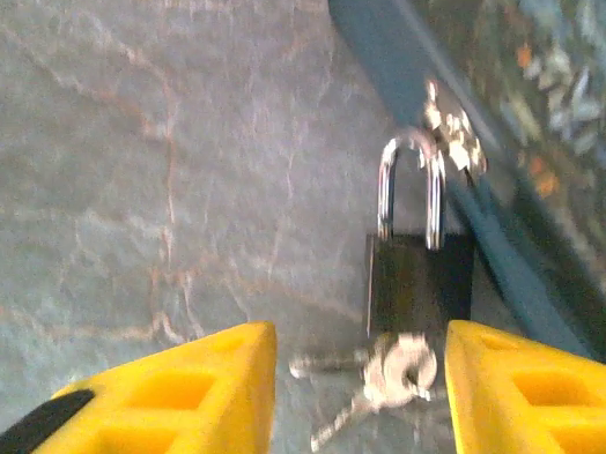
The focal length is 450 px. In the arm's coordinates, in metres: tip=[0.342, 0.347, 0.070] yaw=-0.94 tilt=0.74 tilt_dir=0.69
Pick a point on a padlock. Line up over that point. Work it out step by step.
Padlock: pixel (419, 289)
Where the gripper would land: (370, 330)
Offset right in the image ≈ 0.015 m
Offset up in the image ≈ 0.012 m
Image right, in the arm's axes = (cos(yaw), sin(yaw)) = (cos(-0.94), sin(-0.94)) = (0.590, -0.808)
Image up, in the arm's axes = (-sin(yaw), cos(yaw)) = (0.808, 0.590)
Move = offset right · image right + offset up · image up = 0.015 · (0.590, -0.808) + 0.012 · (0.808, 0.590) = (0.019, -0.005) m
New position = tip + move = (0.342, 0.347) + (0.019, -0.005) = (0.361, 0.342) m
Distance to move = √(0.019² + (-0.005)²) = 0.01965 m
Lined up to begin with (within 0.02 m)? 0.01965 < 0.02, so yes
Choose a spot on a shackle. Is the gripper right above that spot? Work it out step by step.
Shackle: pixel (427, 150)
Where the gripper would land: (370, 330)
Offset right in the image ≈ 0.015 m
Offset up in the image ≈ 0.043 m
Image right, in the arm's axes = (cos(yaw), sin(yaw)) = (cos(-0.94), sin(-0.94)) = (0.590, -0.808)
Image up, in the arm's axes = (-sin(yaw), cos(yaw)) = (0.808, 0.590)
Move = offset right · image right + offset up · image up = 0.015 · (0.590, -0.808) + 0.043 · (0.808, 0.590) = (0.044, 0.013) m
New position = tip + move = (0.342, 0.347) + (0.044, 0.013) = (0.386, 0.360) m
Distance to move = √(0.044² + 0.013²) = 0.046 m
Lined up (within 0.02 m)? 0.046 ≥ 0.02, so no
